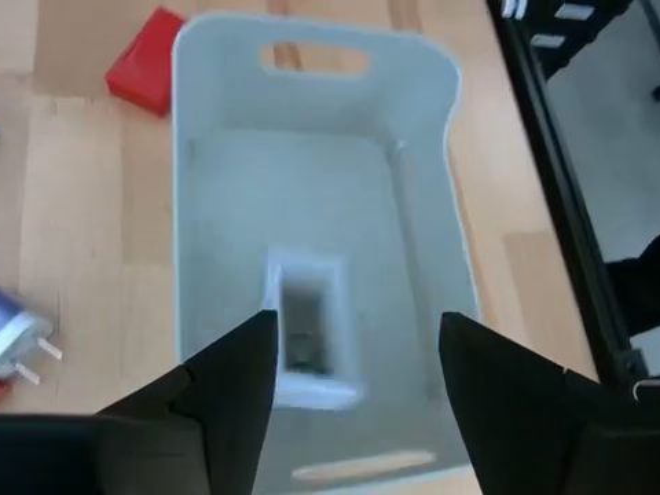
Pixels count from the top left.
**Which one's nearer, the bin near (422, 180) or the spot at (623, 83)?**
the bin near (422, 180)

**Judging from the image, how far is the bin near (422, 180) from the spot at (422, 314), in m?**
0.076 m

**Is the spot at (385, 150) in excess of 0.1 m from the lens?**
yes

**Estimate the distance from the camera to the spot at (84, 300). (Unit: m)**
0.219 m

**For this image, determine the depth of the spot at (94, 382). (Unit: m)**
0.209 m

